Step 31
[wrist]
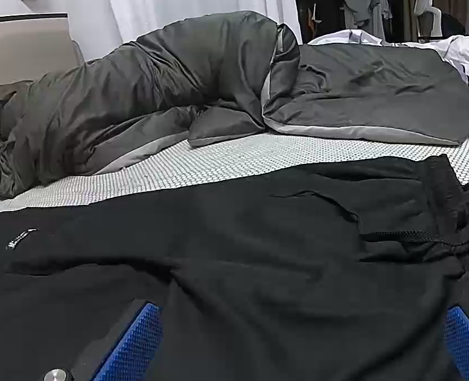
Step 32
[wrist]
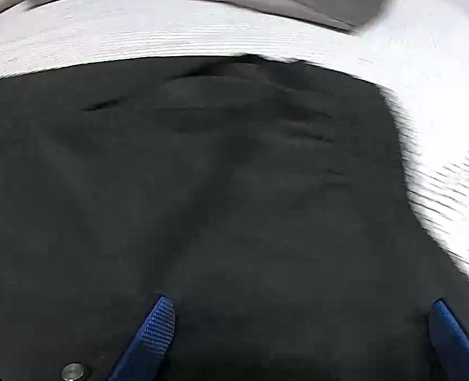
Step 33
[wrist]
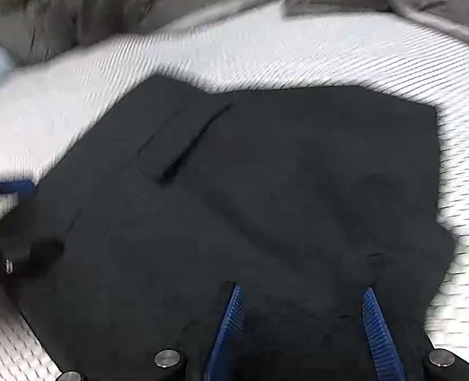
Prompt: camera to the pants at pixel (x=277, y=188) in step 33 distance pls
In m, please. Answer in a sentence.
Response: The camera sees the pants at pixel (x=277, y=188) in step 33 at a depth of 0.188 m.

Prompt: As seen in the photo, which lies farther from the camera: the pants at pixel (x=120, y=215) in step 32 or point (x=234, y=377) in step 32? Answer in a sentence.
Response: Ranking the pants at pixel (x=120, y=215) in step 32 and point (x=234, y=377) in step 32 by depth, the farther comes out as the pants at pixel (x=120, y=215) in step 32.

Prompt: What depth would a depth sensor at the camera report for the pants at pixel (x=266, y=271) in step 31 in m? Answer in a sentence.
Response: The pants at pixel (x=266, y=271) in step 31 appears at a camera distance of 0.260 m.

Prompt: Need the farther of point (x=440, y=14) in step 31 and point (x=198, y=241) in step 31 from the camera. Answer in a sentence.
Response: Between point (x=440, y=14) in step 31 and point (x=198, y=241) in step 31, the one lying at greater depth is point (x=440, y=14) in step 31.

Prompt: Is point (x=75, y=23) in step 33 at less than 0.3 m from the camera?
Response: nope

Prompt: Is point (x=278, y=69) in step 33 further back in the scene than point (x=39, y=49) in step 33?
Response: nope

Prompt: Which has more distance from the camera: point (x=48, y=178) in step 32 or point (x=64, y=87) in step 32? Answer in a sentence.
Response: Of point (x=64, y=87) in step 32 and point (x=48, y=178) in step 32, the camera is farther from point (x=64, y=87) in step 32.

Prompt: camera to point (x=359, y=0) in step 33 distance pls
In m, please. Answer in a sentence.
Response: The z-distance from the camera to point (x=359, y=0) in step 33 is 0.522 m.

